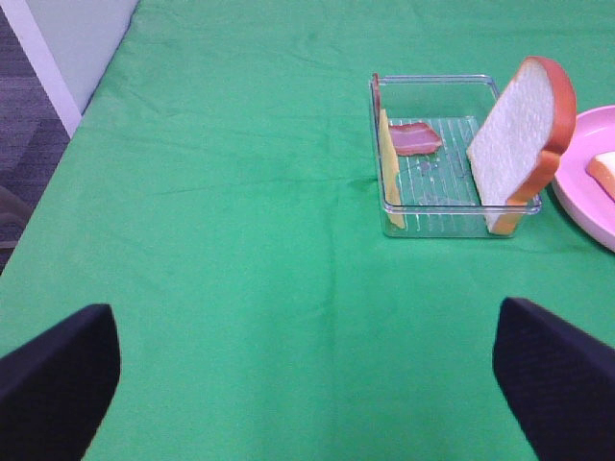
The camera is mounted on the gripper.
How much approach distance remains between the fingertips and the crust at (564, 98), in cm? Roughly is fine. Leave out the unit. 26
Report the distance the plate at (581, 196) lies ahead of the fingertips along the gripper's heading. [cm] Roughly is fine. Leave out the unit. 33
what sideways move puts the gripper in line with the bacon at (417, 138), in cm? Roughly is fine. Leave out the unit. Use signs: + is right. 13
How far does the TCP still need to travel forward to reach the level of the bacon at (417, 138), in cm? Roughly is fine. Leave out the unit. 41
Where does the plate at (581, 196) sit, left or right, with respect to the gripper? right
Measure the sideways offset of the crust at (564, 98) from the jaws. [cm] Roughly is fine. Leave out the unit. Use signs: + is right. 20
